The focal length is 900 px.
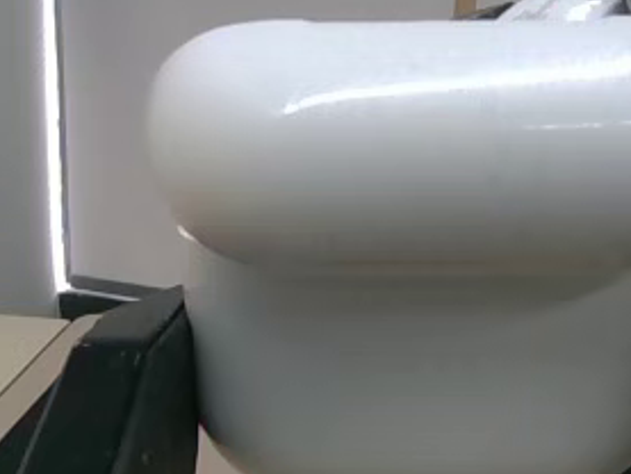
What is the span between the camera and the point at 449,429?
0.294 feet

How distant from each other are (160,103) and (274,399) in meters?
0.031

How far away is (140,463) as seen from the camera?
0.233 ft

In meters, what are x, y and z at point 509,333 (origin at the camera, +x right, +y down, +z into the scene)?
(0.019, 0.009, 0.085)

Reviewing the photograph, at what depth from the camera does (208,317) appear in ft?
0.288

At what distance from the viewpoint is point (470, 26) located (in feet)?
0.254

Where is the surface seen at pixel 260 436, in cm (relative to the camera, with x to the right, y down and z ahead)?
(-0.6, 2.0, 9.1)

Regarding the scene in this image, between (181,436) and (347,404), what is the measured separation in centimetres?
1.7

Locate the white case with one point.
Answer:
(454, 267)

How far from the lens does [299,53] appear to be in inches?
2.96

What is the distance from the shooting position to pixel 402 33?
0.077m

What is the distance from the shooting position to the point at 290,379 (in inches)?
3.48

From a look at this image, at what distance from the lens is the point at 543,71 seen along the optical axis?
0.072m

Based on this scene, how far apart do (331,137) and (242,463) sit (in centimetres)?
4.0

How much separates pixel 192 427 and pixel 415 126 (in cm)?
4.3
